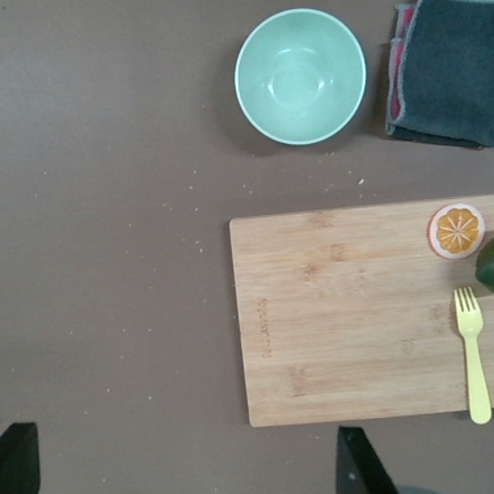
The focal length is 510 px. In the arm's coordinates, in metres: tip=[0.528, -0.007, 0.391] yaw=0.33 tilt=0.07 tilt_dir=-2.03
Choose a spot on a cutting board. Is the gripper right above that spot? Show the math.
Cutting board: at (346, 313)
Where the gripper would land: (230, 250)
Gap right in the picture ≈ 0.123 m
Gap up in the picture ≈ -0.070 m
Picture right, in the arm's axes = (cos(yaw), sin(yaw)) = (cos(0.33), sin(0.33)) = (0.946, 0.324)
Picture up, in the arm's axes = (-sin(yaw), cos(yaw)) = (-0.324, 0.946)
Move = gap right * picture right + gap up * picture up = 0.123 * (0.946, 0.324) + (-0.070) * (-0.324, 0.946) = (0.139, -0.026) m
Goal = tip + move = (0.528, -0.007) + (0.139, -0.026) = (0.667, -0.033) m
Distance to move = sqrt(0.139^2 + (-0.026)^2) = 0.141 m
Lined up (within 0.02 m)? 0.141 >= 0.02, so no
